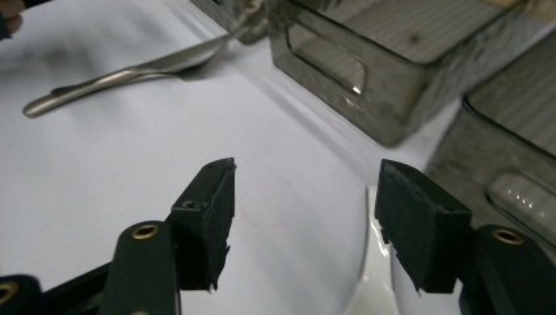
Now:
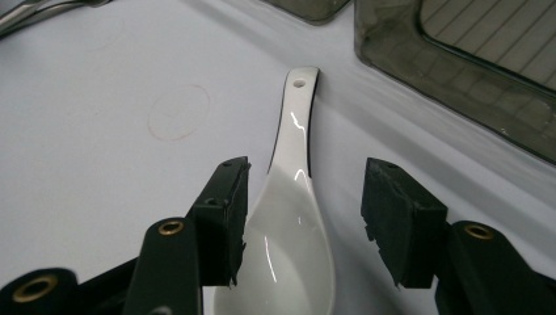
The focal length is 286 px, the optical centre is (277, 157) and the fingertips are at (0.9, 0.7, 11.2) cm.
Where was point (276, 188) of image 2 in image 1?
[365, 302]
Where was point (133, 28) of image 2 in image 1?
[222, 110]
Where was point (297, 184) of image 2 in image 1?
[383, 299]
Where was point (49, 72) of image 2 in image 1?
[146, 134]
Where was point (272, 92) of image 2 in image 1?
[351, 200]
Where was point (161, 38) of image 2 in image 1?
[249, 127]
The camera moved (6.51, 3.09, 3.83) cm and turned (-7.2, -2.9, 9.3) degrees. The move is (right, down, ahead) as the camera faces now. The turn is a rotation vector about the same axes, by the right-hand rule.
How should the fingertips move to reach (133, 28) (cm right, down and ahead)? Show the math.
In image 1: (222, 110)
Lens distortion: small
With the camera's turn undone = (222, 110) rotated by (7.2, 2.9, -9.3) degrees = (226, 82)
Parallax in x = 226 - 133 = 93 px
Pixels from centre = 226 - 277 = -51 px
Depth = (focal length × move right - pixels from centre × move ahead) / parallax = (286 × 6.51 - (-51) × 3.83) / 93 = (1861.86 - (-195.33)) / 93 = 2057.19 / 93 = 22.1 cm
Right of the camera = (x - centre x) × depth / focal length = (133 - 277) × 22.1 / 286 = -11.1 cm
Down from the camera = (y - centre y) × depth / focal length = (28 - 157) × 22.1 / 286 = -10.0 cm
From the fingertips = (right, down, depth) - fingertips = (-11.1, -10.0, 22.1) - (0.9, 0.7, 11.2) = (-12.0, -10.7, 10.9) cm
Between the fingers? no
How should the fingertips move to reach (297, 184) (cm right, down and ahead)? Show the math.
In image 1: (383, 299)
Lens distortion: small
With the camera's turn undone = (383, 299) rotated by (7.2, 2.9, -9.3) degrees = (412, 240)
Parallax in x = 412 - 297 = 115 px
Pixels from centre = 412 - 277 = 135 px
Depth = (focal length × move right - pixels from centre × move ahead) / parallax = (286 × 6.51 - 135 × 3.83) / 115 = (1861.86 - 517.05) / 115 = 1344.81 / 115 = 11.7 cm
Right of the camera = (x - centre x) × depth / focal length = (297 - 277) × 11.7 / 286 = 0.8 cm
Down from the camera = (y - centre y) × depth / focal length = (184 - 157) × 11.7 / 286 = 1.1 cm
From the fingertips = (right, down, depth) - fingertips = (0.8, 1.1, 11.7) - (0.9, 0.7, 11.2) = (-0.1, 0.4, 0.5) cm
Between the fingers? yes
